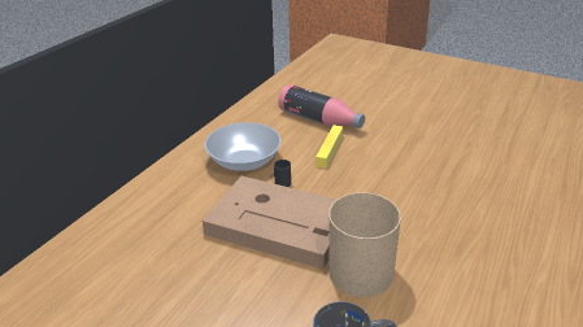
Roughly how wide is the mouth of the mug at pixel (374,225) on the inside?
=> 9.5 cm
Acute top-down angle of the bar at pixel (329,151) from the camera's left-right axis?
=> 71°
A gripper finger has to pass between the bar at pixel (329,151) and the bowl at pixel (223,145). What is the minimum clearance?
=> 7.0 cm
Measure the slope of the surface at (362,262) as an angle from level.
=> 89°
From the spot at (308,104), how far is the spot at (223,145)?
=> 20.1 cm
